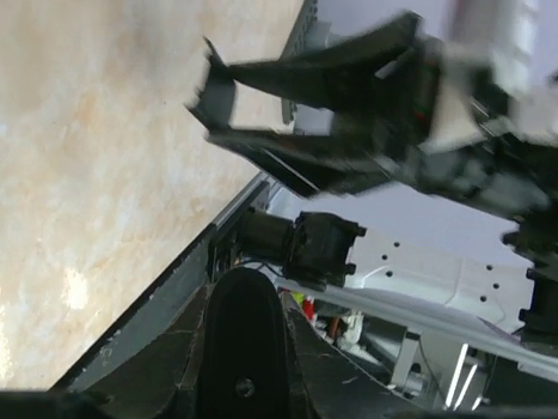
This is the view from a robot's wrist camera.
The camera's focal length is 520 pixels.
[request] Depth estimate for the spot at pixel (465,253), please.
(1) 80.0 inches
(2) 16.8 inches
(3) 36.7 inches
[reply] 3
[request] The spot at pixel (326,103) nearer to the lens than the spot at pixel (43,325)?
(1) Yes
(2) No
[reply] 2
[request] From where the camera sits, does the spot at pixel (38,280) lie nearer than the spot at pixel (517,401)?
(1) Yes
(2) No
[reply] 1
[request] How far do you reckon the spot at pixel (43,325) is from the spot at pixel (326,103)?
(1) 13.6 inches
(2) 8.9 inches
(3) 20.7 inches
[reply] 2
